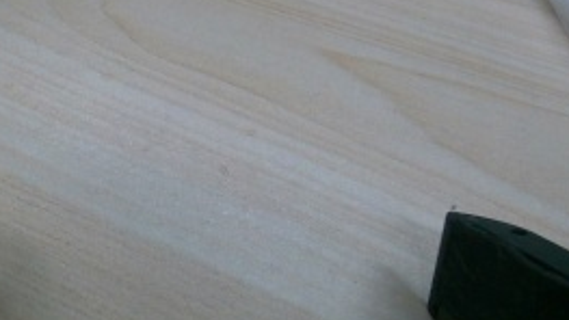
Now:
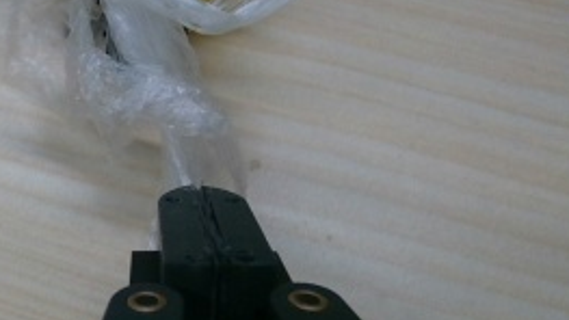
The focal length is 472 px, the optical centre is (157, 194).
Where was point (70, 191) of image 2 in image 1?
out of view
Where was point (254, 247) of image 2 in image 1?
on the gripper
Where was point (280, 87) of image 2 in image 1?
out of view
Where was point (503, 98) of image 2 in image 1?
out of view
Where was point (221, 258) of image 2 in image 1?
out of view
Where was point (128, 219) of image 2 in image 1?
out of view
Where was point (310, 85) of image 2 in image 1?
out of view
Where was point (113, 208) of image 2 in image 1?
out of view
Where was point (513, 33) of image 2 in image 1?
out of view
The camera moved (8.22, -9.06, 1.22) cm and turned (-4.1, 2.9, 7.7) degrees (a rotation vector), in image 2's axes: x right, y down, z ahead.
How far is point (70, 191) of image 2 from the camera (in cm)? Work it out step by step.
Same point in image 1: out of view, so can't triangulate
Depth by eye: about 13.1 cm
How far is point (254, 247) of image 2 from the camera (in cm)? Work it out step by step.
Same point in image 1: it moves with the camera, so can't triangulate
Depth by eye: about 7.9 cm
